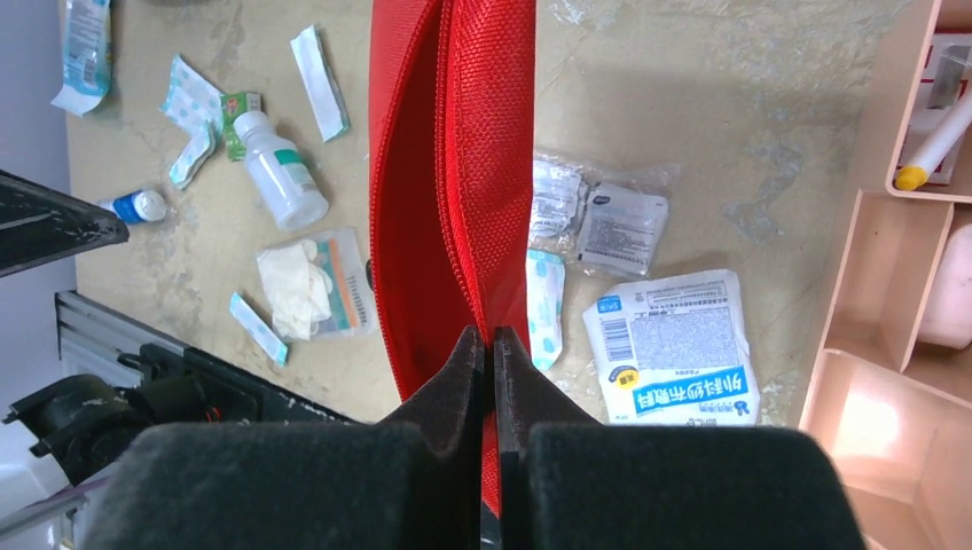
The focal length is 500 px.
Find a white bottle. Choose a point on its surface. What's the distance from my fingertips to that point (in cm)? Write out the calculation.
Where the fingertips would meet: pixel (489, 334), depth ≈ 15.0 cm
White bottle: pixel (295, 201), depth ≈ 39.8 cm
Ahead = object depth - fingertip depth = 39.8 - 15.0 = 24.8 cm
Right of the fingertips ≈ -15.9 cm
Down from the fingertips ≈ -8.1 cm
Straight-line distance = sqrt(ahead^2 + right^2 + down^2) = sqrt(24.8^2 + (-15.9)^2 + (-8.1)^2) = 30.6 cm
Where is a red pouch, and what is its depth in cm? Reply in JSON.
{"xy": [451, 94], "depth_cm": 11.6}
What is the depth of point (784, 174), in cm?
28.3
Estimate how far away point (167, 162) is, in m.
0.52
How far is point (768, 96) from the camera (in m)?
0.28
